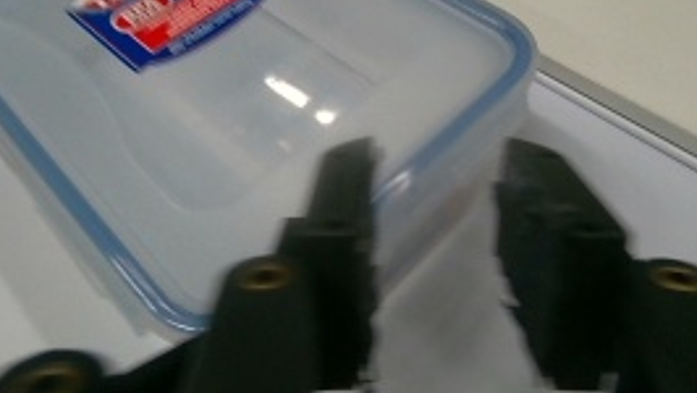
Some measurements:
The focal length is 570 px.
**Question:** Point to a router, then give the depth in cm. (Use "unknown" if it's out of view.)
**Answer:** unknown

**Question:** Find how much deeper point column 543, row 35 is than the container seen at column 221, row 72 in this image. (in cm)
(Use "unknown" if it's out of view.)
**Answer:** 6.9

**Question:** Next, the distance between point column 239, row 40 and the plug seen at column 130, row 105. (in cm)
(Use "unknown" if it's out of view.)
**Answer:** unknown

